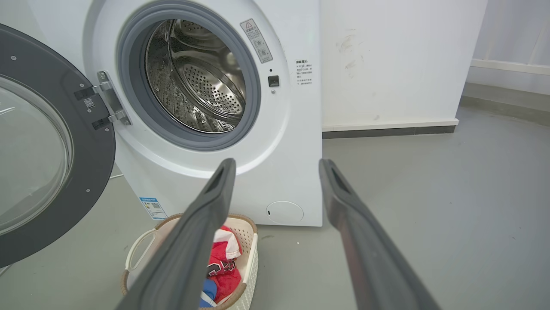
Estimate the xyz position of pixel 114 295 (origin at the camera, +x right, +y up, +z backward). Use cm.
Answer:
(-45.8, -40.9, -59.7)

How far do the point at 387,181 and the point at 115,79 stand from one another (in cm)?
93.4

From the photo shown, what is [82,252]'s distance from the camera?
2.421 ft

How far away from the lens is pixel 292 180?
1.861ft

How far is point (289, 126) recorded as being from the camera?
47.8 cm

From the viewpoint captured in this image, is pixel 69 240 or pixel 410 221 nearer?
pixel 410 221

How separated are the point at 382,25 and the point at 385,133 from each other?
0.496 meters

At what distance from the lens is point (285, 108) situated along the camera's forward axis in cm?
47.3

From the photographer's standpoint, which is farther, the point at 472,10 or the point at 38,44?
the point at 472,10

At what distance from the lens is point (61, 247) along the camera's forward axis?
76.7 cm

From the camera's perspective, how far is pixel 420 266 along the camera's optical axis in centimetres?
55.3

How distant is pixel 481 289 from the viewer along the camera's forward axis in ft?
1.590

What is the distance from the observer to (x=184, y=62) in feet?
2.700

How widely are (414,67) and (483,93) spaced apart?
2.468ft

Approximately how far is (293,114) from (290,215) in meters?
0.336

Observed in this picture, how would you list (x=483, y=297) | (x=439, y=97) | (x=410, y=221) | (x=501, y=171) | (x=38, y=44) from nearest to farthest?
1. (x=38, y=44)
2. (x=483, y=297)
3. (x=410, y=221)
4. (x=501, y=171)
5. (x=439, y=97)

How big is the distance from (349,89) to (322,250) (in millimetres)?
719

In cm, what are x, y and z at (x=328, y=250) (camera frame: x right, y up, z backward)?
(16.7, -28.6, -62.7)

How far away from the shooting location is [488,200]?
68.5 centimetres

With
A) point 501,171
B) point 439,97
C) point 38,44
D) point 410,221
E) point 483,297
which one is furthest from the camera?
point 439,97

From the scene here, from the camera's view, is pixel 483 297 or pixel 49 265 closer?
pixel 483 297

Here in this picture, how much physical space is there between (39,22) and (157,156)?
1.278ft

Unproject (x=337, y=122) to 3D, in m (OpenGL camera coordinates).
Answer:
(0.329, 0.161, -1.085)
